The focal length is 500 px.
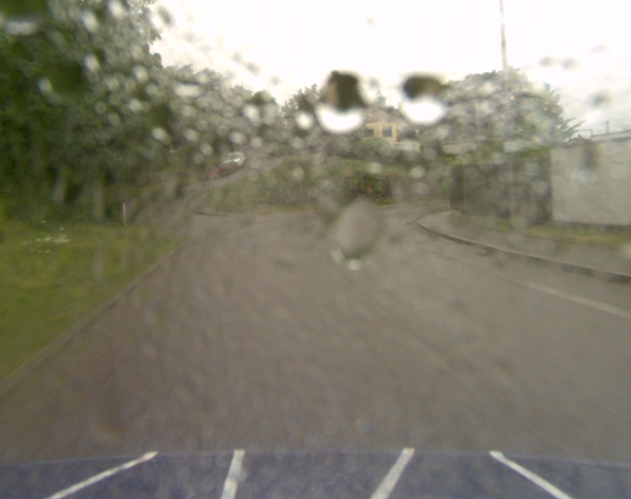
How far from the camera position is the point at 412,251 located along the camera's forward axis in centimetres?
1360

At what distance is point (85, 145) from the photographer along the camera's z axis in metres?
16.5

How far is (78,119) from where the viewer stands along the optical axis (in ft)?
51.6

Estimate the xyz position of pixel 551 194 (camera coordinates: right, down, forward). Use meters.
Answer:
(6.88, -1.73, 16.21)

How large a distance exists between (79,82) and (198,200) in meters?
24.4

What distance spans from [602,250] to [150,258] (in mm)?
9730

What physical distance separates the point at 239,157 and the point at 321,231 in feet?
151

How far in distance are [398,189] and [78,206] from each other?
136 feet

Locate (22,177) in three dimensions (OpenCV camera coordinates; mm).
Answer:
(-9074, -2177, 14061)

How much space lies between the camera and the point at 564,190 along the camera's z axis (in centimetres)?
1504

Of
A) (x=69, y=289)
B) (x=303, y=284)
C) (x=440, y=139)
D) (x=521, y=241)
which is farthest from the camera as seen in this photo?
(x=440, y=139)

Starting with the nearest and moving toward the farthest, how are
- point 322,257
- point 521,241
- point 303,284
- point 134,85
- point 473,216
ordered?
point 303,284 → point 322,257 → point 521,241 → point 134,85 → point 473,216

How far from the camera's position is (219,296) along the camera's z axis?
325 inches

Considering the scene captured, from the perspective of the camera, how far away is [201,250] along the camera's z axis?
15.2 meters

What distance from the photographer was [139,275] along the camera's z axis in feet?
31.9

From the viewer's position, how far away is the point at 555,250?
11.9m

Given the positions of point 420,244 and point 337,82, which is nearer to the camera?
point 420,244

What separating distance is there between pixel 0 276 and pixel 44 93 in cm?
974

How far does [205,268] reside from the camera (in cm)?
1143

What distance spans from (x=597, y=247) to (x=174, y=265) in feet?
30.5

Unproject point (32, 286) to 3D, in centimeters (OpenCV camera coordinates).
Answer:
(-408, 55, 669)

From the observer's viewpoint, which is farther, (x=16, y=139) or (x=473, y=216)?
(x=473, y=216)

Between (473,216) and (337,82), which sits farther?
(337,82)
